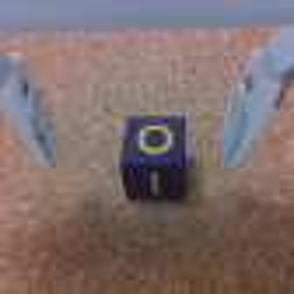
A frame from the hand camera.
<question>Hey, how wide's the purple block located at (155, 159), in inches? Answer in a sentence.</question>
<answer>A grasp on the purple block located at (155, 159) requires a jaw opening of about 1.2 in.</answer>
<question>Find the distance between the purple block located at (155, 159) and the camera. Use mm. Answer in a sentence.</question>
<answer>The purple block located at (155, 159) is at a depth of 185 mm.</answer>
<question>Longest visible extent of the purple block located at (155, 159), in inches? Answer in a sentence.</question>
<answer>A ruler laid along the purple block located at (155, 159) would read about 1.7 in.</answer>
